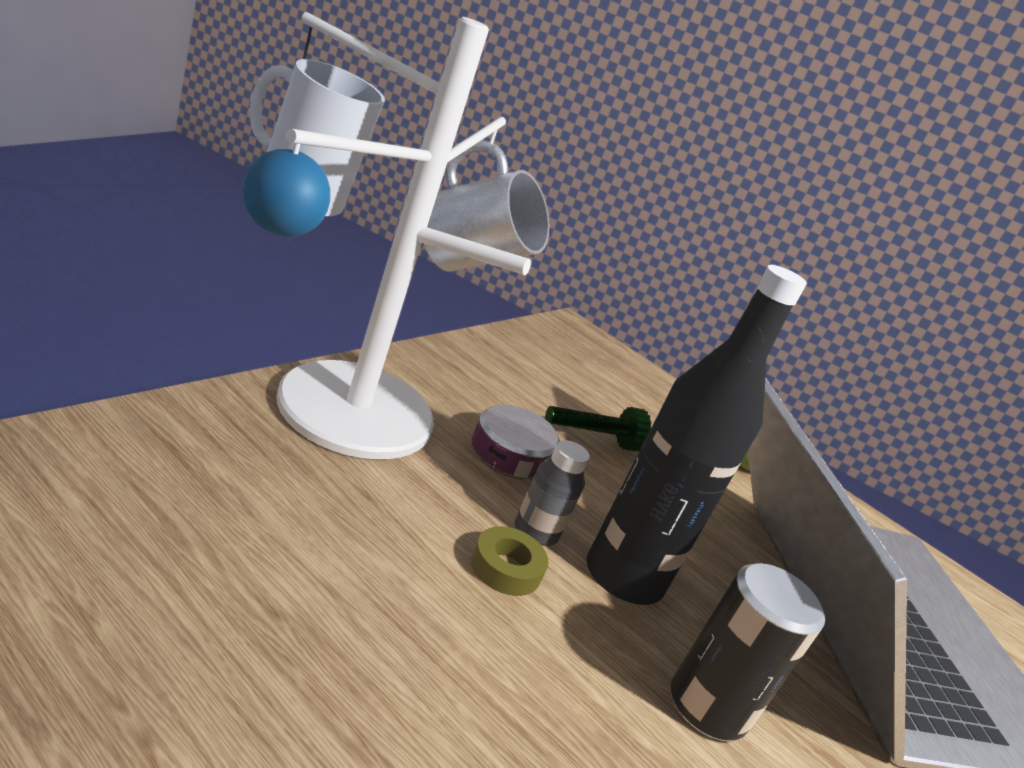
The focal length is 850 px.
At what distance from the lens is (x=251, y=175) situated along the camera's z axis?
543mm

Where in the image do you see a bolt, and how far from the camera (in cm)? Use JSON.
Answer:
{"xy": [622, 428], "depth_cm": 93.6}

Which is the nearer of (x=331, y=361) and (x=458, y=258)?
(x=458, y=258)

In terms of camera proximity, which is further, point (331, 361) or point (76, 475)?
point (331, 361)

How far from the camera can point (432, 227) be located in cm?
80.4

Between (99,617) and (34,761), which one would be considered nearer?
(34,761)

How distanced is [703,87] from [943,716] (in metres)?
2.791

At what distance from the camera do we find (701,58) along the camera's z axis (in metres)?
3.101

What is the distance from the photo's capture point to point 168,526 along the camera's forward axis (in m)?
0.622

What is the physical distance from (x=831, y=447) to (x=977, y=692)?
2745 mm

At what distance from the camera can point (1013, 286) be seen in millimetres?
2952

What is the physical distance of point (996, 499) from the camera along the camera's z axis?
126.06 inches

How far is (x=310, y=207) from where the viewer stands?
0.548m

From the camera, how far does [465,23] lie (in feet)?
2.142

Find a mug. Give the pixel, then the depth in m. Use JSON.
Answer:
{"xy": [490, 212], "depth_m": 0.771}

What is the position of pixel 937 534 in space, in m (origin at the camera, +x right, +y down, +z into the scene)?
(1.601, 0.566, 3.208)

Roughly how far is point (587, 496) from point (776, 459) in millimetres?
184

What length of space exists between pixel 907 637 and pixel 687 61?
2732 millimetres

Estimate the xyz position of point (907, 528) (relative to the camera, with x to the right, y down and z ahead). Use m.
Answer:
(1.469, 0.537, 3.166)
